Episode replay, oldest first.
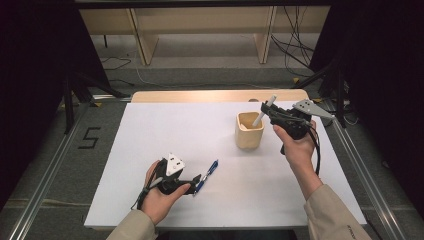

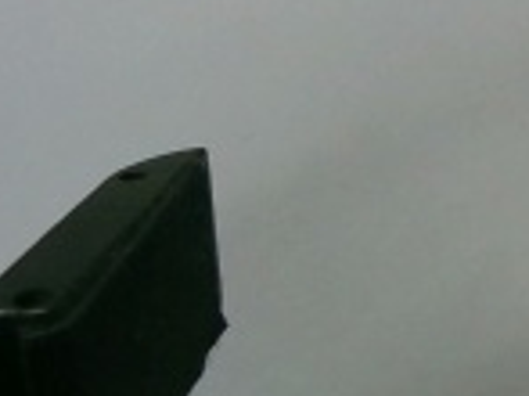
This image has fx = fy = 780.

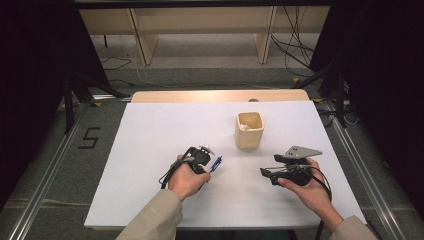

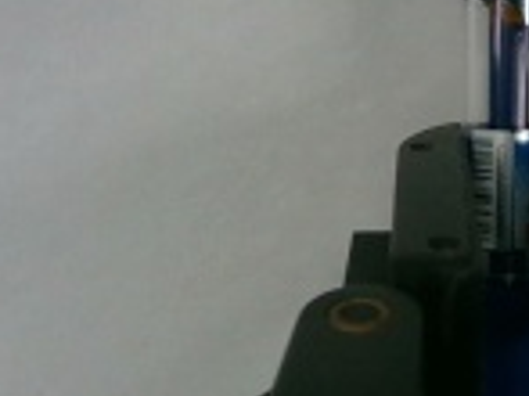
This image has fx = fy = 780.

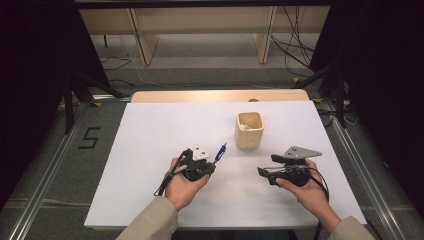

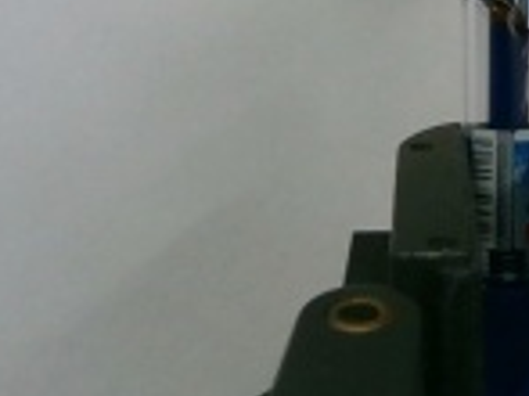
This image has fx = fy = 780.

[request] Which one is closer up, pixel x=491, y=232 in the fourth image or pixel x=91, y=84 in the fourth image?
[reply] Pixel x=491, y=232 in the fourth image.
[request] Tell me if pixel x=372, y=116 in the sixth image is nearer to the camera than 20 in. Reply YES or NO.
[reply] YES.
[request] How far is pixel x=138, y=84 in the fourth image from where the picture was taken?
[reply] 5.4 in.
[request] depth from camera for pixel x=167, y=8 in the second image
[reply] 9.2 in.
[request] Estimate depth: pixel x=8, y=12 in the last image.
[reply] 8.5 in.
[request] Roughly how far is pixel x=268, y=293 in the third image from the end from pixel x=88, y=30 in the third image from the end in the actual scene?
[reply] 2.1 in.
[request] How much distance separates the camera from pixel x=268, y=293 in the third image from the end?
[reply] 5.3 in.
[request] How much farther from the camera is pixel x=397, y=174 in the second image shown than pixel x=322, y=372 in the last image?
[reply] 4.8 in.
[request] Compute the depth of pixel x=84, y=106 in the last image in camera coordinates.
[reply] 7.9 in.
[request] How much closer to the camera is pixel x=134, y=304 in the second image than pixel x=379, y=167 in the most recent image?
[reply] 3.9 in.
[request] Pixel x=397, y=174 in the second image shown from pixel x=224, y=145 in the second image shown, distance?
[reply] 1.8 in.
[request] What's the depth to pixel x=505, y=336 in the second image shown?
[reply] 6.3 in.
